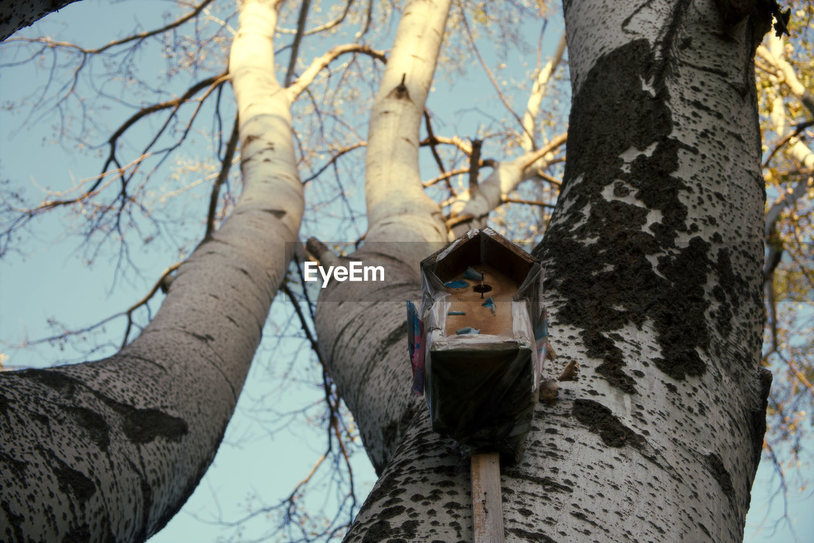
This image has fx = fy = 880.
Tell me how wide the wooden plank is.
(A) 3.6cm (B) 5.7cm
(A)
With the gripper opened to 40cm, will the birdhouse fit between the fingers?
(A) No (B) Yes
(B)
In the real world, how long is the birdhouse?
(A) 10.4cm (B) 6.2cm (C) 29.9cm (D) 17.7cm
(C)
